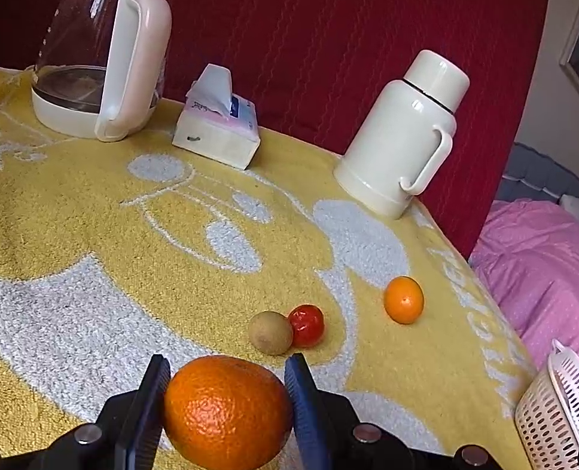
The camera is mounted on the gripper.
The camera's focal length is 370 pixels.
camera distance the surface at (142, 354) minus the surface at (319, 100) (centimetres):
-78.4
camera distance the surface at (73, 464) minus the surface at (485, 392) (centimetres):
-26.1
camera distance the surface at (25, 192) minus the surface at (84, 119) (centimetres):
-9.3
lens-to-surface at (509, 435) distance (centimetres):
28.3
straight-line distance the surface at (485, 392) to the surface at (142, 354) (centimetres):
33.1
